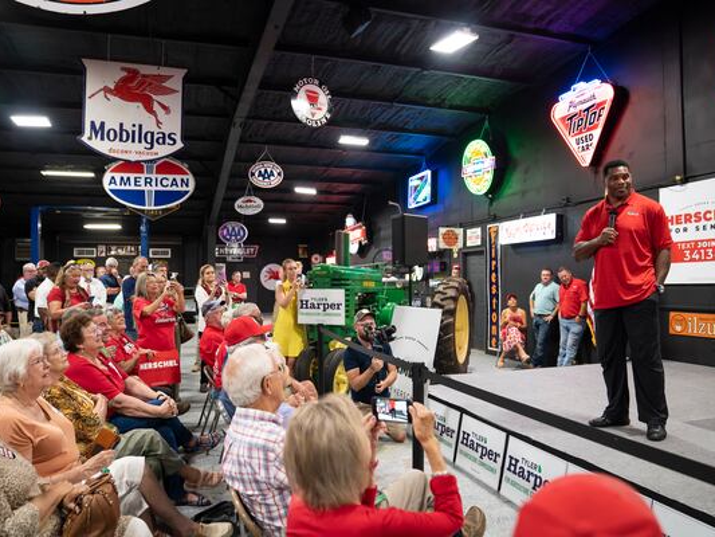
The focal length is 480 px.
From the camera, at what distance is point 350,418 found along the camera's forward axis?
4.20ft

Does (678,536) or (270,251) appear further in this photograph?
(270,251)

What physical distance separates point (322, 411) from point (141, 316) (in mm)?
3667

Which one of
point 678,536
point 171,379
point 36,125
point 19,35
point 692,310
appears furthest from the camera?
point 36,125

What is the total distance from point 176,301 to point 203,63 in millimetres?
4824

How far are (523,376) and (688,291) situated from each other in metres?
2.53

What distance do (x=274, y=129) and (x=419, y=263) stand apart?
6594 mm

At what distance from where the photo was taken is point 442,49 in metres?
6.94

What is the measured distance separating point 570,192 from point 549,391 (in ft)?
14.8

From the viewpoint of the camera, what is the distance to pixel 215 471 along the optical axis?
131 inches

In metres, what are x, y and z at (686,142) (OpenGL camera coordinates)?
(4.03, 1.54, -5.86)

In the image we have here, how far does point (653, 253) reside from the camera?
3106mm

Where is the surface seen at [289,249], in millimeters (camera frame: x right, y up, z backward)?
(-3286, 936, -22813)

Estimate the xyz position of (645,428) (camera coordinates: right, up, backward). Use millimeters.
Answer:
(1897, -1054, -3144)

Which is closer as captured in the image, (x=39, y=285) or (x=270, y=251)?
(x=39, y=285)

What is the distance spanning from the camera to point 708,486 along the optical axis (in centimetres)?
240

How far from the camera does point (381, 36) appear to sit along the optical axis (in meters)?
7.09

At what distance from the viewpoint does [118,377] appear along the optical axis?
11.0ft

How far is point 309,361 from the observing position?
5064 mm

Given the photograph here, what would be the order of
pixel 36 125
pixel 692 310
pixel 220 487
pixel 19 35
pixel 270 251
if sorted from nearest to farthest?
pixel 220 487 → pixel 692 310 → pixel 19 35 → pixel 36 125 → pixel 270 251

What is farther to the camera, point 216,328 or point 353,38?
point 353,38

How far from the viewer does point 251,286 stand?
73.5ft

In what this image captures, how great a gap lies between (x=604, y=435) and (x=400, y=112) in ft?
31.7
